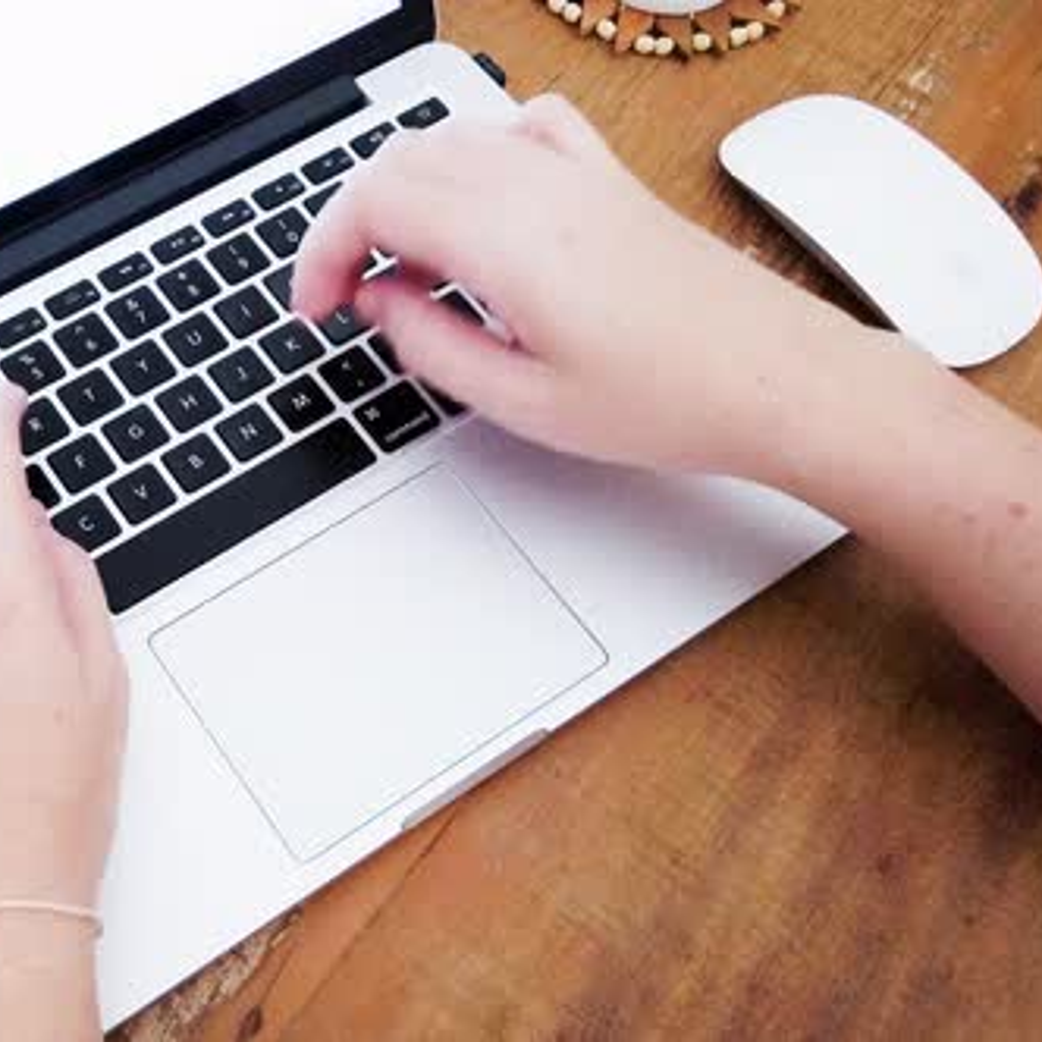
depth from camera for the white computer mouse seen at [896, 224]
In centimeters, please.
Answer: 66.7 centimeters
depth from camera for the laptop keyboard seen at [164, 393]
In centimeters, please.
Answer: 64.3 centimeters
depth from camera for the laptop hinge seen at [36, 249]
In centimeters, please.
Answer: 66.4 centimeters
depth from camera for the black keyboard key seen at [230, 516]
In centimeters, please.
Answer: 62.8 centimeters
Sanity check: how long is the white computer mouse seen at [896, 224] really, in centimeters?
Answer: 11.2 centimeters
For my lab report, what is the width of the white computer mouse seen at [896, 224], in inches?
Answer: 2.0 inches
